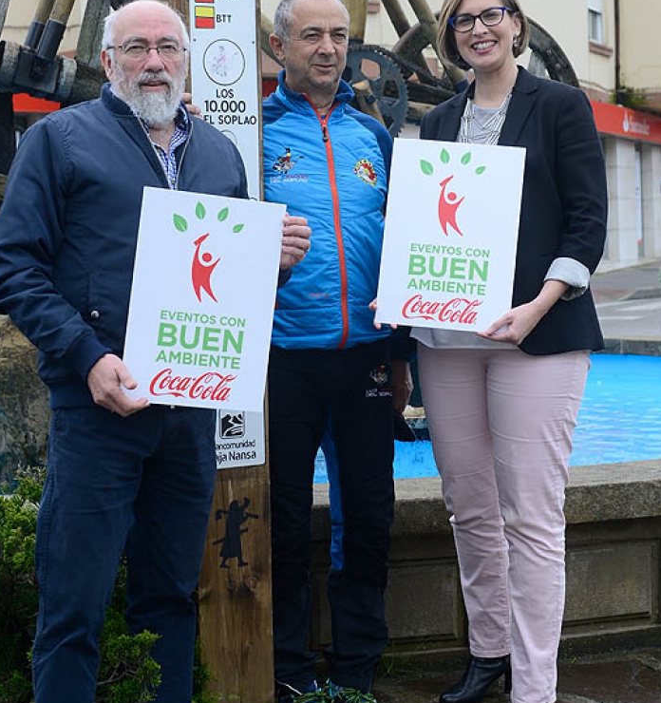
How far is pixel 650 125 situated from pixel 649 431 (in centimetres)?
2268

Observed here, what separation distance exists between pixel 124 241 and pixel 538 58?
6.31 meters

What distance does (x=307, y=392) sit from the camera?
146 inches

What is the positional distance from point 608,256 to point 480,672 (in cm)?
2448

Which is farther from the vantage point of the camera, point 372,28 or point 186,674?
point 372,28

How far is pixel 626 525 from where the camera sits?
4484 millimetres

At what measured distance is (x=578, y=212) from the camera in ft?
12.0

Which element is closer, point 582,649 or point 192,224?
point 192,224

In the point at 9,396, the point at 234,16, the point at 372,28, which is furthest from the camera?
the point at 372,28

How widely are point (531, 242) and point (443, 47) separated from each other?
0.65 meters

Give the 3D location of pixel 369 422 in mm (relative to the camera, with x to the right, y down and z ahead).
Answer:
(110, 196, 3804)

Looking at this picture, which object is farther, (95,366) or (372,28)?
(372,28)

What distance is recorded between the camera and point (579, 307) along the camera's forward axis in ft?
12.1

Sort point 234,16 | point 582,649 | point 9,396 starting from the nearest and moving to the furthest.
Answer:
point 234,16 → point 582,649 → point 9,396

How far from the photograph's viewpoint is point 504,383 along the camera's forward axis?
3.71 m

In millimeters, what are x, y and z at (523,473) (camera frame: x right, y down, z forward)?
(523, 330, 3698)

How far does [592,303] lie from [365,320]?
24.6 inches

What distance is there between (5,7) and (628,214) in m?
23.4

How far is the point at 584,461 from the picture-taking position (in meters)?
6.83

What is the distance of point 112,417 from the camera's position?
3082 mm

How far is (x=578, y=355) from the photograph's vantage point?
146 inches

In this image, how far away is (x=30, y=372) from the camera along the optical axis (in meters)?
5.75

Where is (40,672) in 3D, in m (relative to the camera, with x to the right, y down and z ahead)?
(-0.66, 0.73, 3.15)
